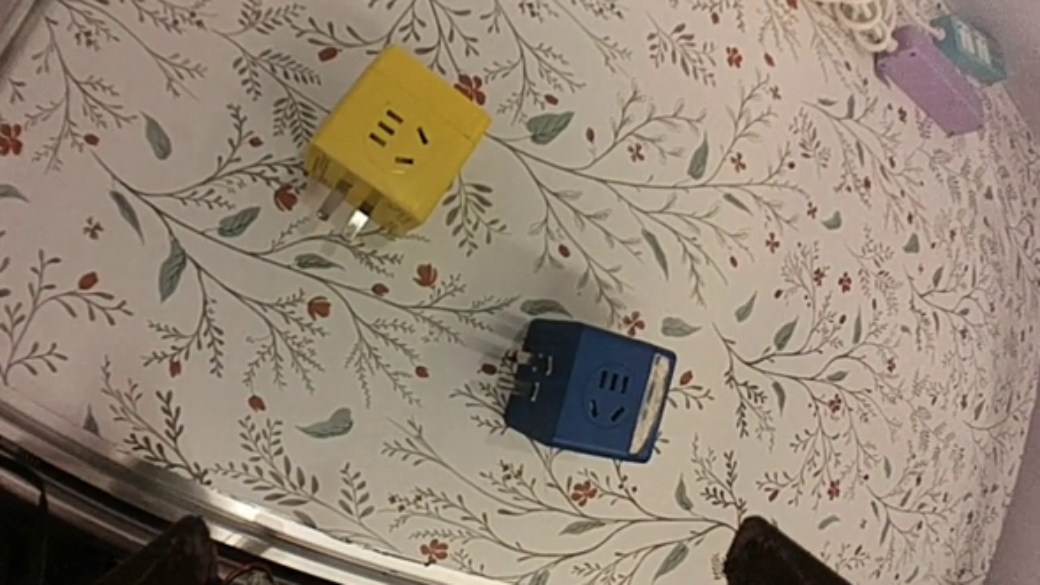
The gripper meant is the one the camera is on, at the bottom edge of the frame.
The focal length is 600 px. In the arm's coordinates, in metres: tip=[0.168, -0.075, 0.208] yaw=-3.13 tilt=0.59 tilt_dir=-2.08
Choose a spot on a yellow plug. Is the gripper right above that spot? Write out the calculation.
Yellow plug: pixel (399, 138)
Going straight down, the gripper lands at: (338, 387)
Gap right in the picture ≈ 0.018 m
Gap up in the picture ≈ 0.111 m
Picture right, in the arm's axes = (cos(yaw), sin(yaw)) = (cos(-3.13), sin(-3.13)) = (-1.000, -0.012)
Picture up, in the arm's axes = (-sin(yaw), cos(yaw)) = (0.012, -1.000)
Move = gap right × picture right + gap up × picture up = 0.018 × (-1.000, -0.012) + 0.111 × (0.012, -1.000) = (-0.017, -0.111) m
Goal = tip + move = (0.168, -0.075) + (-0.017, -0.111) = (0.151, -0.186) m
Distance to move = √((-0.017)² + (-0.111)²) = 0.112 m
Lined up (within 0.02 m)? 0.112 ≥ 0.02, so no
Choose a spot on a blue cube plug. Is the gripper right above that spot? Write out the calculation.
Blue cube plug: pixel (591, 385)
Going straight down, the gripper lands at: (338, 387)
Gap right in the picture ≈ 0.108 m
Gap up in the picture ≈ 0.005 m
Picture right, in the arm's axes = (cos(yaw), sin(yaw)) = (cos(-3.13), sin(-3.13)) = (-1.000, -0.012)
Picture up, in the arm's axes = (-sin(yaw), cos(yaw)) = (0.012, -1.000)
Move = gap right × picture right + gap up × picture up = 0.108 × (-1.000, -0.012) + 0.005 × (0.012, -1.000) = (-0.108, -0.006) m
Goal = tip + move = (0.168, -0.075) + (-0.108, -0.006) = (0.060, -0.081) m
Distance to move = √((-0.108)² + (-0.006)²) = 0.108 m
Lined up (within 0.02 m)? 0.108 ≥ 0.02, so no
